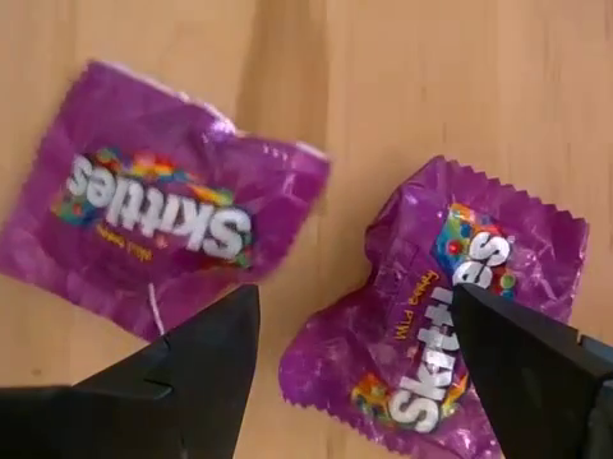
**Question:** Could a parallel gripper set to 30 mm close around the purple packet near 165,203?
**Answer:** No.

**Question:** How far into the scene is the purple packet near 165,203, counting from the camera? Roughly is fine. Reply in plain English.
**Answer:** The camera is separated from the purple packet near 165,203 by 12 cm.

